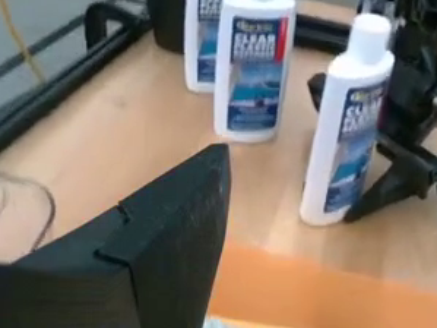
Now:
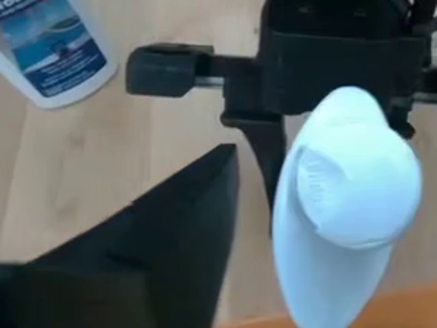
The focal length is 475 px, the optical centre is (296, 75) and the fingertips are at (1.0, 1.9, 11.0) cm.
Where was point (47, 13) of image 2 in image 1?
[268, 72]
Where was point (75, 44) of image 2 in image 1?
[268, 101]
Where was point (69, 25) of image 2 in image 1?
[273, 86]
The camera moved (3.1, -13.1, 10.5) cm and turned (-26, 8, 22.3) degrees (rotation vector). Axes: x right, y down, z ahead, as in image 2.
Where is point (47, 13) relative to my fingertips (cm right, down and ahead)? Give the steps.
Match in image 1: (268, 72)
Lens distortion: small
With the camera's turn undone = (268, 72) rotated by (26, -8, -22.3) degrees = (150, -130)
Parallax in y = -130 - 13 = -143 px
Pixels from centre = -130 - 75 = -205 px
Depth = (focal length * move down - pixels from centre * move ahead) / parallax = (475 * (-13.1) - (-205) * 10.5) / (-143) = (-6222.5 - (-2152.5)) / (-143) = -4070 / (-143) = 28.5 cm
Right of the camera = (x - centre x) * depth / focal length = (47 - 296) * 28.5 / 475 = -14.9 cm
Down from the camera = (y - centre y) * depth / focal length = (13 - 75) * 28.5 / 475 = -3.7 cm
Offset = (right, down, depth) - fingertips = (-14.9, -3.7, 28.5) - (1.0, 1.9, 11.0) = (-15.9, -5.6, 17.5) cm
Between the fingers? no
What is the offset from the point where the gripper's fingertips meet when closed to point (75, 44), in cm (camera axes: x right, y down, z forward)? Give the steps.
Match in image 1: (268, 101)
Lens distortion: small
With the camera's turn undone = (268, 101) rotated by (26, -8, -22.3) degrees = (165, -97)
Parallax in y = -97 - 44 = -141 px
Pixels from centre = -97 - 75 = -172 px
Depth = (focal length * move down - pixels from centre * move ahead) / parallax = (475 * (-13.1) - (-172) * 10.5) / (-141) = (-6222.5 - (-1806)) / (-141) = -4416.5 / (-141) = 31.3 cm
Right of the camera = (x - centre x) * depth / focal length = (75 - 296) * 31.3 / 475 = -14.6 cm
Down from the camera = (y - centre y) * depth / focal length = (44 - 75) * 31.3 / 475 = -2.0 cm
Offset = (right, down, depth) - fingertips = (-14.6, -2.0, 31.3) - (1.0, 1.9, 11.0) = (-15.6, -3.9, 20.3) cm
Between the fingers? no
